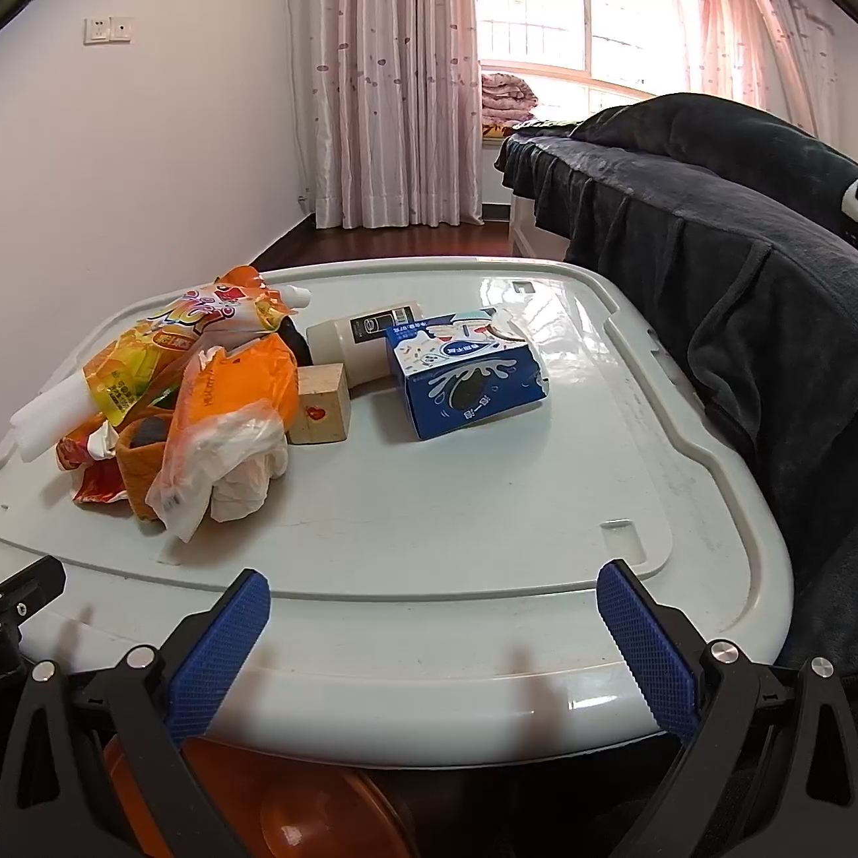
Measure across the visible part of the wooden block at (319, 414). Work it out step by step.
Actual size: about 4.6 cm
Opposite edges: (319, 365), (319, 443)
Size in the image = 443 - 365 = 78 px
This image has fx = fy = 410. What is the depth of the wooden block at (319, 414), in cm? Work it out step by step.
Distance from the camera = focal length * actual size / size in the image = 410 * 4.6 / 78 = 24.2 cm
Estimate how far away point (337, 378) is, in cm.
22.2
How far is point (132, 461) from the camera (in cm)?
16.0
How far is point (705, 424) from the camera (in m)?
0.22
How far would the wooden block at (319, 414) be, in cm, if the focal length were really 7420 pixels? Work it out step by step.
Distance from the camera = focal length * actual size / size in the image = 7420 * 4.6 / 78 = 437.6 cm
